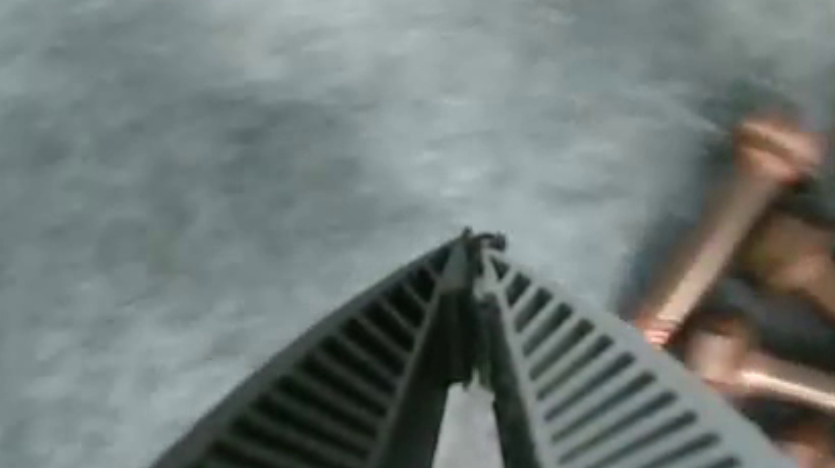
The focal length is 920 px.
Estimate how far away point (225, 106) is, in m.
0.196
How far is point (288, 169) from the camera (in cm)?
19.2
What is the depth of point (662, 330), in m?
0.172
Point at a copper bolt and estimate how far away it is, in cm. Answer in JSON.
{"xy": [778, 153], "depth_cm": 17.5}
